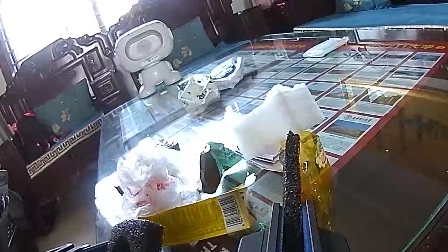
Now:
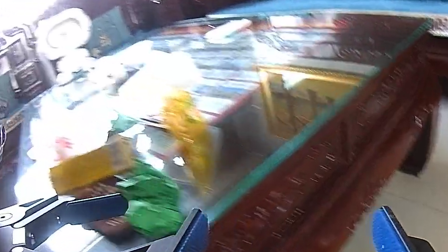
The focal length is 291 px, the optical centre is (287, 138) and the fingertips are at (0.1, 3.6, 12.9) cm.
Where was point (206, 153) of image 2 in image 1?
[328, 199]
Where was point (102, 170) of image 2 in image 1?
[214, 229]
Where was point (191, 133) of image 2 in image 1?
[319, 183]
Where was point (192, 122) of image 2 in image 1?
[319, 170]
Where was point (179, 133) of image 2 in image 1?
[308, 186]
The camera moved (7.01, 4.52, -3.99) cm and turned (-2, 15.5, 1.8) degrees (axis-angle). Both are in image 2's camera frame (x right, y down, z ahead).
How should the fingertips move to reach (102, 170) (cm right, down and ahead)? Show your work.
Same point in image 1: (214, 229)
Lens distortion: noticeable, but triangulation still works here
Without the rotation = (214, 229) rotated by (2, -15.5, -1.8) degrees = (126, 231)
Shift in y = 231 - 170 = 61 px
Pixels from centre = 231 - 138 = 93 px
Depth = (focal length * move down - pixels from centre * move ahead) / shift = (291 * 4.52 - 93 * (-3.99)) / 61 = (1315.32 - (-371.07)) / 61 = 1686.39 / 61 = 27.6 cm
Right of the camera ≈ -20.7 cm
Down from the camera ≈ 3.7 cm
From the fingertips = (right, down, depth) - fingertips = (-20.7, 3.7, 27.6) - (0.1, 3.6, 12.9) = (-20.8, 0.1, 14.7) cm
Would closing now pinch that exact spot? no
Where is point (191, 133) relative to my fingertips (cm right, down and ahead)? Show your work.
Same point in image 1: (319, 183)
Lens distortion: too large to triangulate
Depth ≈ 35.3 cm
Right of the camera ≈ -12.2 cm
Down from the camera ≈ -0.6 cm
From the fingertips = (right, down, depth) - fingertips = (-12.2, -0.6, 35.3) - (0.1, 3.6, 12.9) = (-12.3, -4.2, 22.4) cm
Would closing now pinch that exact spot? no
